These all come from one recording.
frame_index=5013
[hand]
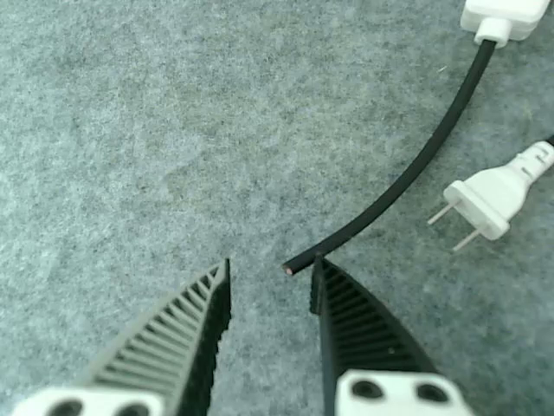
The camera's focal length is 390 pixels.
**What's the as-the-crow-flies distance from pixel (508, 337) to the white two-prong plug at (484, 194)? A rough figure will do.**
50 mm

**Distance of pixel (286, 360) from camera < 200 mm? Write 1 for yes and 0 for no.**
1

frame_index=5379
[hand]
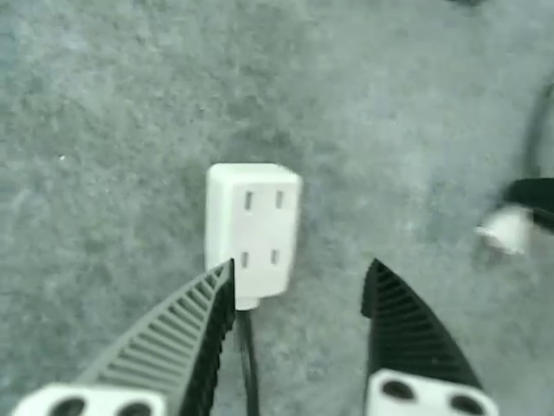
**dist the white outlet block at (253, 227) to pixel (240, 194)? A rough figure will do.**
13 mm

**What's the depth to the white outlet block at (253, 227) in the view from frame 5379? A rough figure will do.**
137 mm

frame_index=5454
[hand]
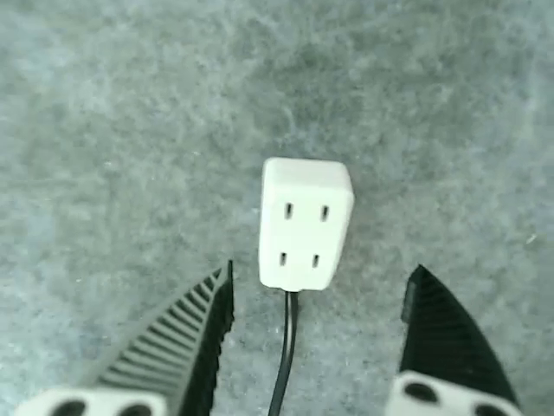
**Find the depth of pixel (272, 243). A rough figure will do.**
138 mm

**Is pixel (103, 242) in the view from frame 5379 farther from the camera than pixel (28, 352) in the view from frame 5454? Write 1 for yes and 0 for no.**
0

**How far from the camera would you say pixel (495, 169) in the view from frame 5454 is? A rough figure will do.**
153 mm

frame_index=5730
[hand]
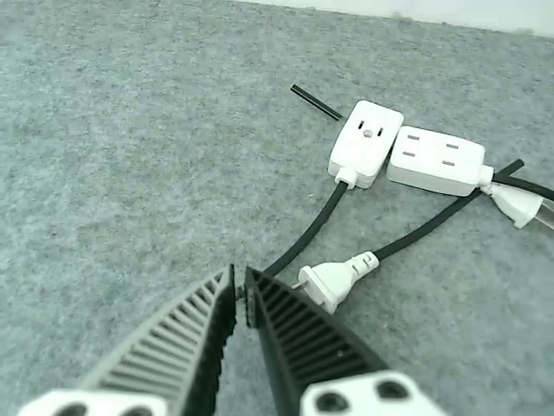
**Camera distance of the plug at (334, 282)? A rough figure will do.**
183 mm

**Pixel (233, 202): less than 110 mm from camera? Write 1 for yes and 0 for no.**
0

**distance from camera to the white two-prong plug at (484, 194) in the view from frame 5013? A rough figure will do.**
138 mm

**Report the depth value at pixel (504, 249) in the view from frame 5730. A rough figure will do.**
218 mm

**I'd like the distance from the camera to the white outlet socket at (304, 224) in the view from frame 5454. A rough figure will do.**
134 mm

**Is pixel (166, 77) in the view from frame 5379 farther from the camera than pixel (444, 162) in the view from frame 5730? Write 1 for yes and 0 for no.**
0

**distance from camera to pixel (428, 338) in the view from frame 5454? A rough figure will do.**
92 mm

